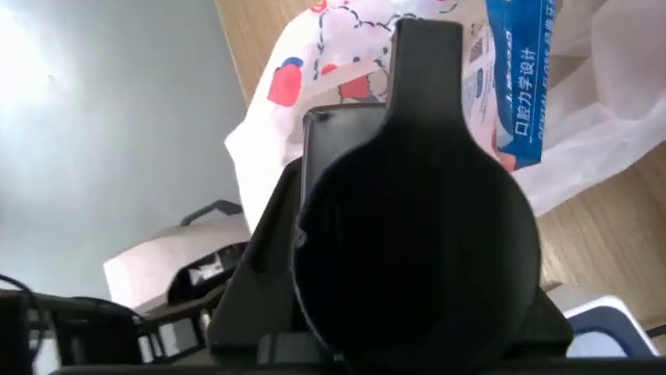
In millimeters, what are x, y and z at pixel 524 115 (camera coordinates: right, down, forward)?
(119, -43, 208)

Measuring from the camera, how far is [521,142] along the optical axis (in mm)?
208

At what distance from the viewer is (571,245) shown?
24.1cm

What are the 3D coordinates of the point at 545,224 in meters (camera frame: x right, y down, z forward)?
(0.158, 0.030, 0.249)

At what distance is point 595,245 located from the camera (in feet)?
0.781

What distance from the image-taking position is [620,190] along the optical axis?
0.802ft

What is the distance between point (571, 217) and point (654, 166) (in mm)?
69

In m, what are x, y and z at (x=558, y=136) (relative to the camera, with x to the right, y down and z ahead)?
(0.146, -0.031, 0.217)

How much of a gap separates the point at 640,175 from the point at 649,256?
5.8 centimetres

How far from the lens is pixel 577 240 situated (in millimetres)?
241

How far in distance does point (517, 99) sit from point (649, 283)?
15.6 centimetres

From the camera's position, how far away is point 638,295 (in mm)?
225

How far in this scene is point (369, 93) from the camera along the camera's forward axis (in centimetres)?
27.8

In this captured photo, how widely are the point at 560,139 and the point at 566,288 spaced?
0.101 m

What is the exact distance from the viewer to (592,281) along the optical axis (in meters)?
0.233

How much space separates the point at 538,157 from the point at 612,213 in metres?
0.093

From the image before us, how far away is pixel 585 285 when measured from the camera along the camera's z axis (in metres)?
0.233
